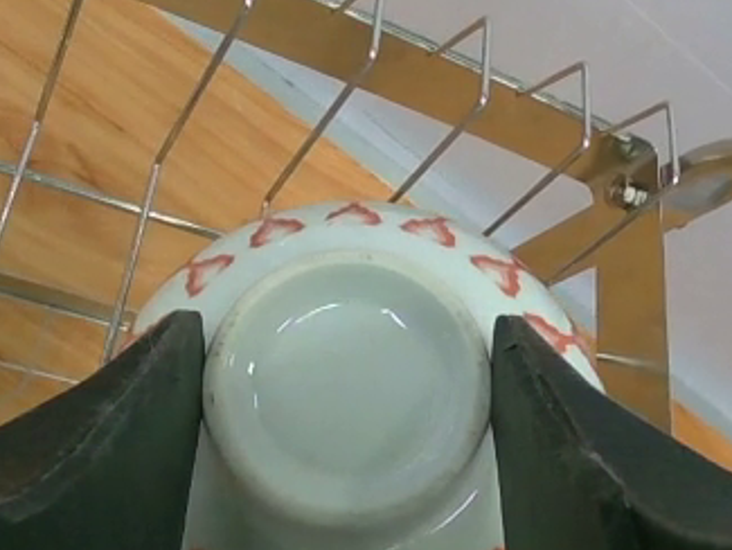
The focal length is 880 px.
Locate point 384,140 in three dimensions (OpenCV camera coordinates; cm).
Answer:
(1.4, -10.4, 67.6)

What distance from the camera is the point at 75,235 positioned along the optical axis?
0.546 meters

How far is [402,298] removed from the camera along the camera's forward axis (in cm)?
15.0

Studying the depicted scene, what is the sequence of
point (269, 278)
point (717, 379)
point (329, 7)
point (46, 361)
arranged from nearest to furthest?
point (269, 278) < point (329, 7) < point (46, 361) < point (717, 379)

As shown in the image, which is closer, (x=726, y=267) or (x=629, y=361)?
(x=629, y=361)

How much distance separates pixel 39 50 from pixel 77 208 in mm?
112

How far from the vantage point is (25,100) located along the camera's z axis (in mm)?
556

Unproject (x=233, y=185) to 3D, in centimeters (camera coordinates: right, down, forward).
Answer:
(-9.2, -6.2, 60.8)

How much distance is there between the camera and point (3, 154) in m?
0.539

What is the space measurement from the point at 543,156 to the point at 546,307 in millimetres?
112

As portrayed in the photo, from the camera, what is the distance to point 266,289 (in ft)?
0.485

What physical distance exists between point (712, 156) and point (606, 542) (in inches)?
7.70

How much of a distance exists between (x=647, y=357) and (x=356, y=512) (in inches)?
5.23

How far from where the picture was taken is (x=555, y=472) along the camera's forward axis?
0.090 meters

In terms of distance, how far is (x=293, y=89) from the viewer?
661 millimetres

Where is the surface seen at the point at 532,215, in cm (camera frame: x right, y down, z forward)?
(13.0, -4.7, 68.0)

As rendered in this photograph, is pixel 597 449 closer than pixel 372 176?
Yes

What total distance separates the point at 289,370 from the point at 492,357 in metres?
0.033

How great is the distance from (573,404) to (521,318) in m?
0.044

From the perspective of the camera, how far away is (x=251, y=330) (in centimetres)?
14.6

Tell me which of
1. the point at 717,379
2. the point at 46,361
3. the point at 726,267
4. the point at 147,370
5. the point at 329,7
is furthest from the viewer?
the point at 717,379

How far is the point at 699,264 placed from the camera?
64.7 centimetres

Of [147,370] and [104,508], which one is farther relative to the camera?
[147,370]
